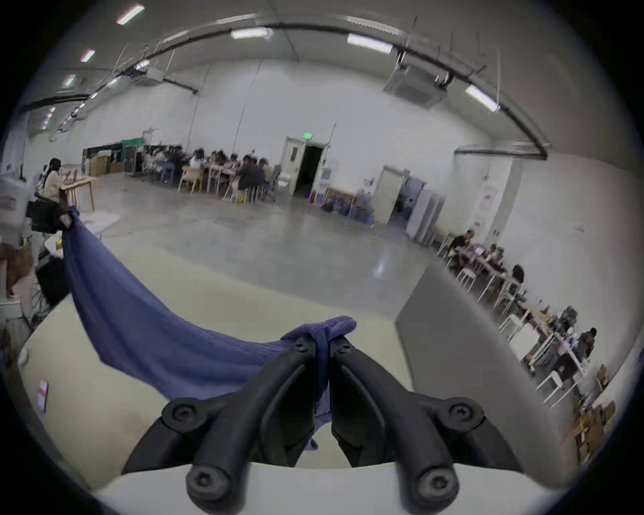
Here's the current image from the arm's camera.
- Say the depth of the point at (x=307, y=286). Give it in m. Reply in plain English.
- The camera sees the point at (x=307, y=286) at a depth of 2.175m.
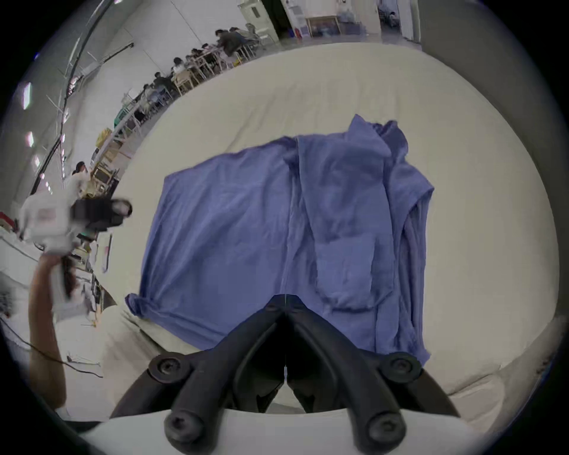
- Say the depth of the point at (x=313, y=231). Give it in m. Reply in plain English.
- The camera sees the point at (x=313, y=231) at a depth of 0.208m.
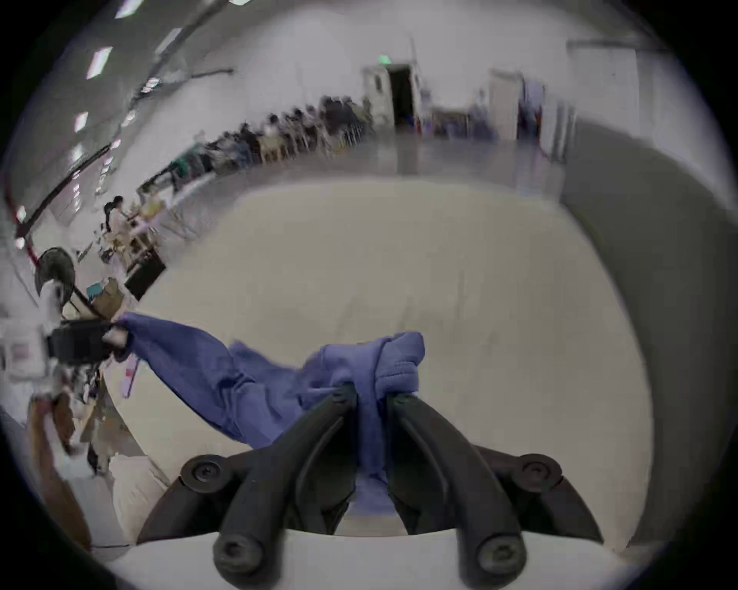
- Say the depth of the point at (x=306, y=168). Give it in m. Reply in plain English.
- The camera sees the point at (x=306, y=168) at a depth of 3.357m.
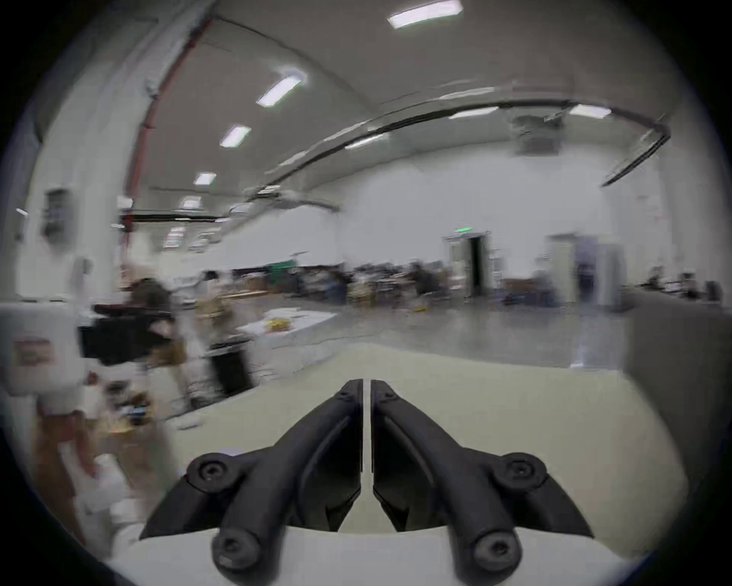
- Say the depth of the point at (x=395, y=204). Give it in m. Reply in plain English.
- The camera sees the point at (x=395, y=204) at a depth of 7.683m.
